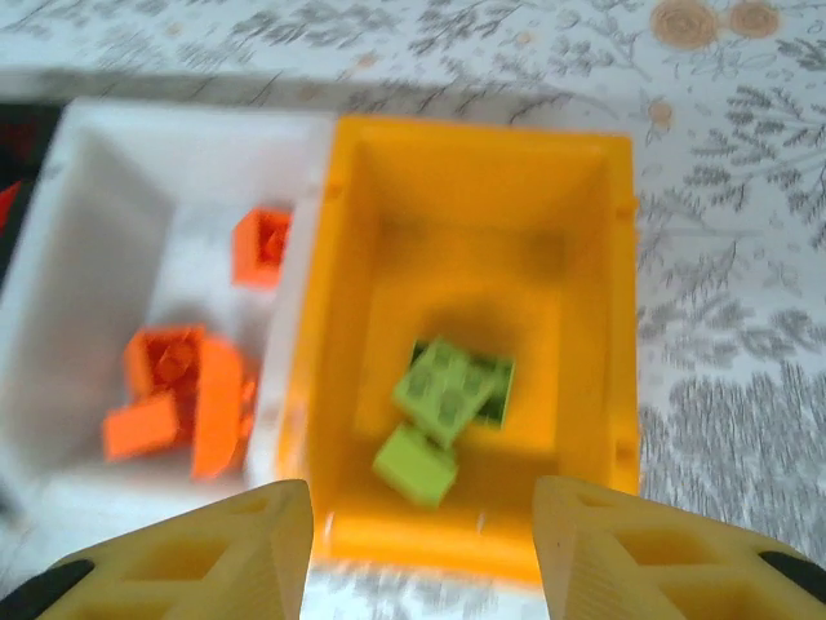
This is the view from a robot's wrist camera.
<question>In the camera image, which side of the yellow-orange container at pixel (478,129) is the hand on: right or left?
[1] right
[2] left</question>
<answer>[2]</answer>
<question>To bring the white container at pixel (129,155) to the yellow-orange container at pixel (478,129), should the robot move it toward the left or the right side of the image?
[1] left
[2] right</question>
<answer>[2]</answer>
